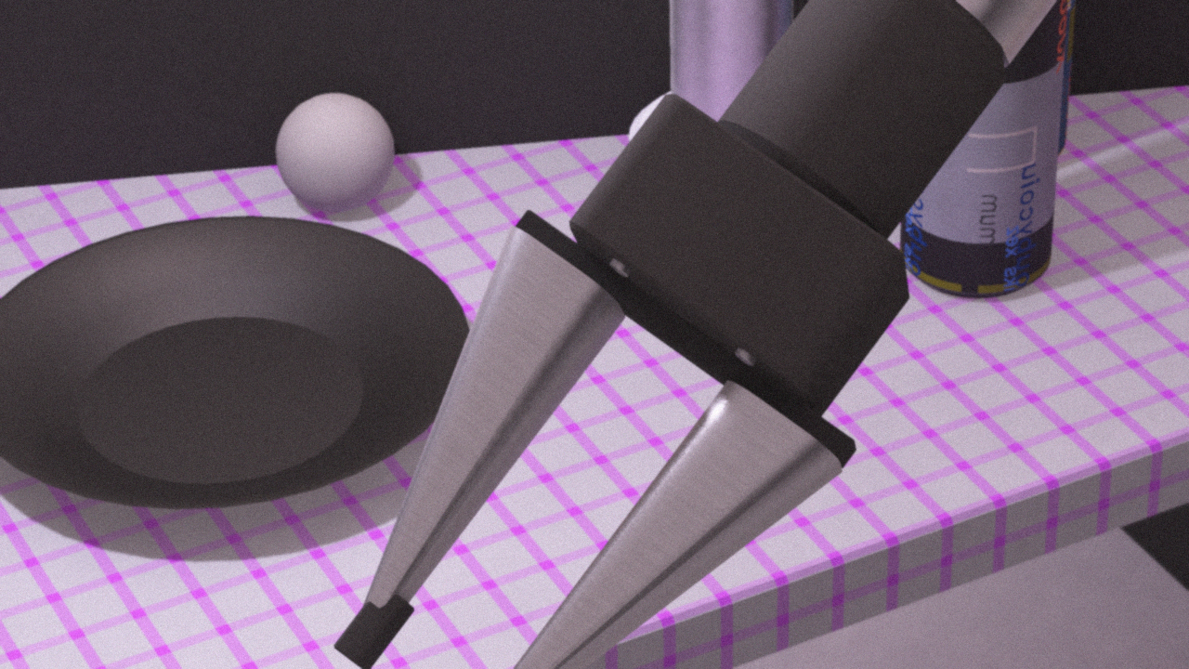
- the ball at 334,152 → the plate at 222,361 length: 9.8 centimetres
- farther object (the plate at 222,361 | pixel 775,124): the plate at 222,361
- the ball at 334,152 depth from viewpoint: 120.7 centimetres
